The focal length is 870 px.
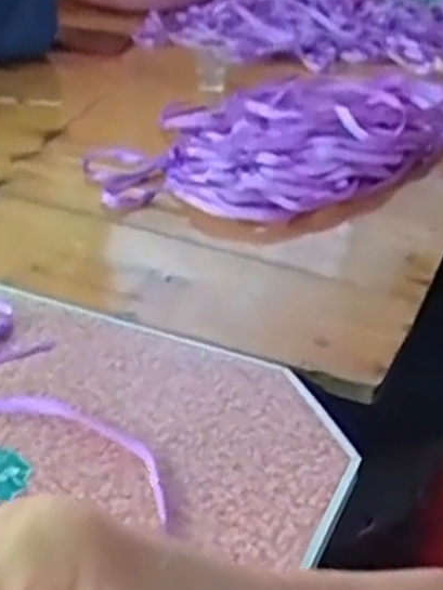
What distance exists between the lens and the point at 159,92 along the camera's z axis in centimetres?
116.5

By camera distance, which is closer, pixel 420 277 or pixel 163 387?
pixel 163 387

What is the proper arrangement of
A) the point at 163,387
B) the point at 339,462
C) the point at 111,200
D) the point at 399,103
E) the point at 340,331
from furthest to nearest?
the point at 399,103, the point at 111,200, the point at 340,331, the point at 163,387, the point at 339,462

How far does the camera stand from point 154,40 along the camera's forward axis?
1.29 m

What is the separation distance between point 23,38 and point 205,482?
0.79m

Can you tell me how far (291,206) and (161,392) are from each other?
293mm

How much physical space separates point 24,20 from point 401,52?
51.6cm

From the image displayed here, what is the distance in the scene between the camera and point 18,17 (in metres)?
1.08

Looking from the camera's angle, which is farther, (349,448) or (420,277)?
(420,277)

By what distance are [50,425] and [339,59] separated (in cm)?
86.8

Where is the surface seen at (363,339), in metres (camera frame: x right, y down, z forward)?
(0.097, 0.031, 0.600)

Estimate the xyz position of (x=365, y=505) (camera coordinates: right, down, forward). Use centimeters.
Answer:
(24.6, 35.8, 145.3)

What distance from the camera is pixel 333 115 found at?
884 millimetres

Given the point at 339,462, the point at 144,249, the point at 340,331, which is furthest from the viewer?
the point at 144,249

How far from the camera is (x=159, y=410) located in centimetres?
52.2

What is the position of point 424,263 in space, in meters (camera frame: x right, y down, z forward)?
(0.161, -0.024, 0.706)

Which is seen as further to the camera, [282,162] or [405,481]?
[405,481]

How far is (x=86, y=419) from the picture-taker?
50.6 cm

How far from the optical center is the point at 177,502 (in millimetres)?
452

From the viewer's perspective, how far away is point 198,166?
0.81 metres

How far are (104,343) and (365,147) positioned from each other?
0.39m

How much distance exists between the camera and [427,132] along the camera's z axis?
95.4 cm

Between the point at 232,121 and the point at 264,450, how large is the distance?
491mm
